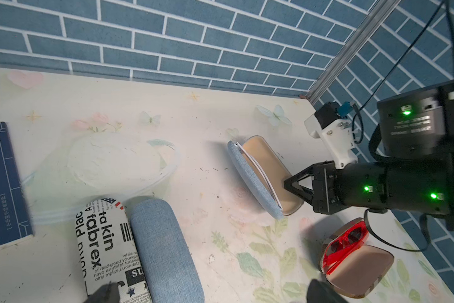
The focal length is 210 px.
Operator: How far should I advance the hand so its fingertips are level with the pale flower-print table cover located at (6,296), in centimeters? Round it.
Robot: around 8cm
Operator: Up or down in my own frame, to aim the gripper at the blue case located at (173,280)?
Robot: down
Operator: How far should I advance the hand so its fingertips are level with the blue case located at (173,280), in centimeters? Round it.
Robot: around 10cm
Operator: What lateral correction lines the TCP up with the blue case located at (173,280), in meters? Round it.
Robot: 0.05m to the left
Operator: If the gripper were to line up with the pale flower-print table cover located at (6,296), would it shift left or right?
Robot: left
